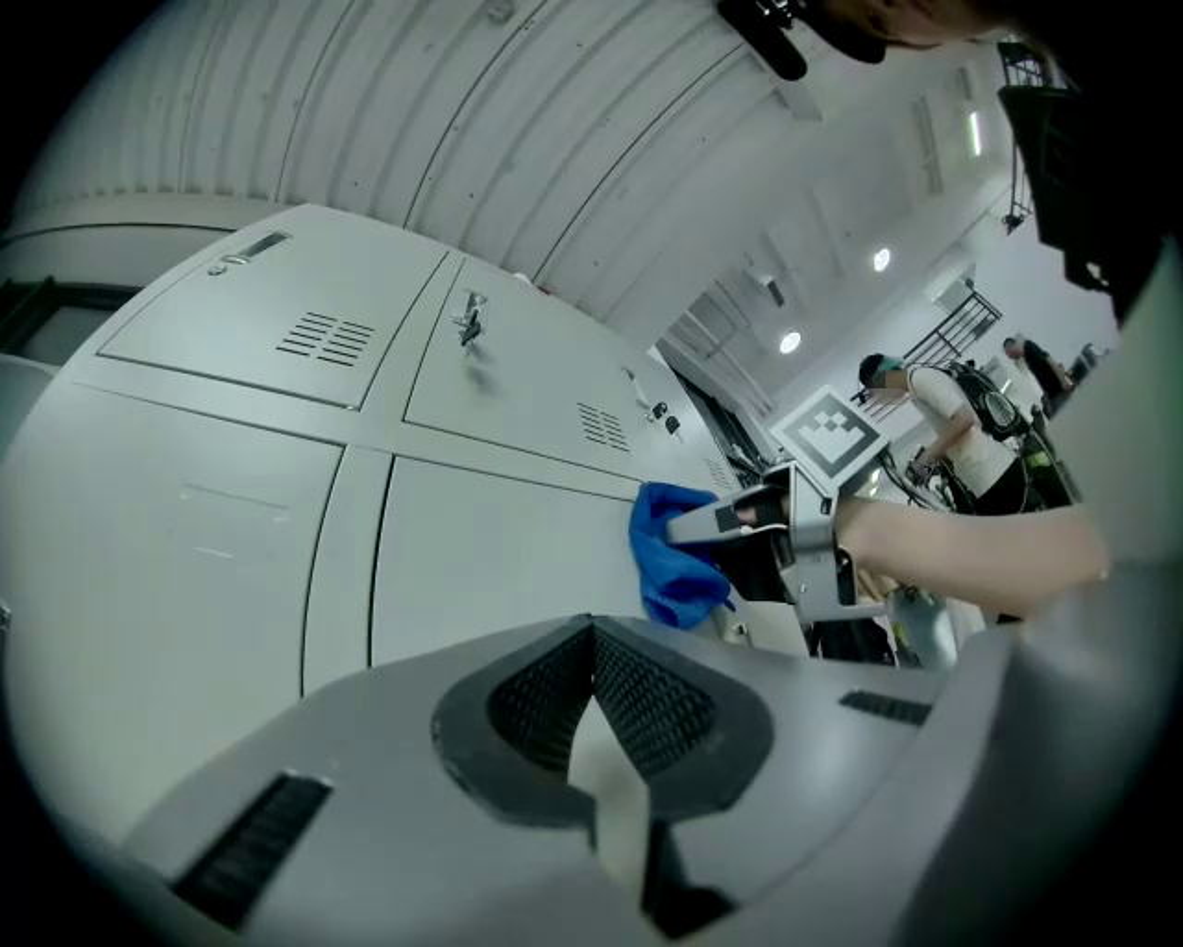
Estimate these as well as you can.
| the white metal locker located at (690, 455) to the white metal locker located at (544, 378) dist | 28cm |
